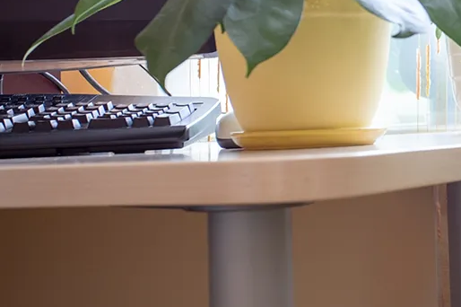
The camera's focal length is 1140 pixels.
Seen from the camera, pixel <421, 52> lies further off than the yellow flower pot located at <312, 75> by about 75 cm.
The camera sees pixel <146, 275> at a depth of 161 cm.
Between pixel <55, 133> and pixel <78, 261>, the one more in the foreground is pixel <55, 133>.
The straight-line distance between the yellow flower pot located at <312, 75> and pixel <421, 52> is 77 cm.
